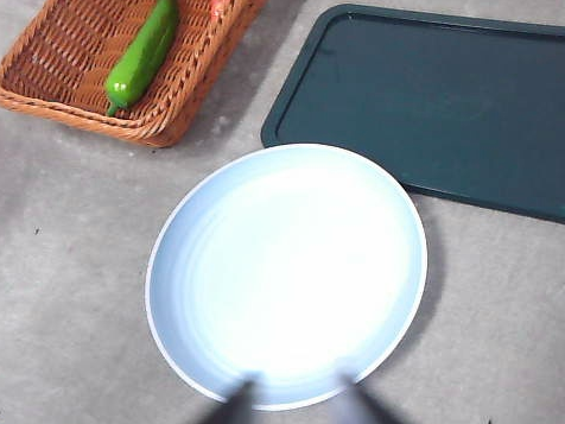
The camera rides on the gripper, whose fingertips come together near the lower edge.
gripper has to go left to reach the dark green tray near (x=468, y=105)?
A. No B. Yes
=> A
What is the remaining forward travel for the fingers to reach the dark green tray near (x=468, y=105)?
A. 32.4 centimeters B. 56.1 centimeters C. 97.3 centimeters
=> A
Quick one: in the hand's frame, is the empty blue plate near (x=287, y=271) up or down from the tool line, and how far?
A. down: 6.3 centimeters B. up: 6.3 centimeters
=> A
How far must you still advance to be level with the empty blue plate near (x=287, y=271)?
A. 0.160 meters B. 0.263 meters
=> B
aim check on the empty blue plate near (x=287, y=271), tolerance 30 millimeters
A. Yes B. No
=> B
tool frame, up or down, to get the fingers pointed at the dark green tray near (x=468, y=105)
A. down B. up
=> B
